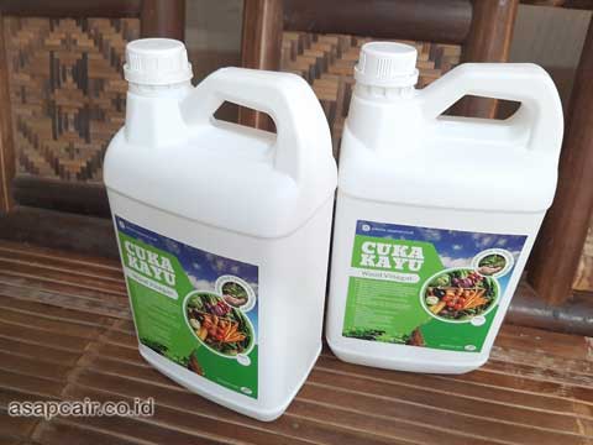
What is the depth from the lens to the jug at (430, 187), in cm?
44.3
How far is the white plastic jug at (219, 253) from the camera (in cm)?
41.6
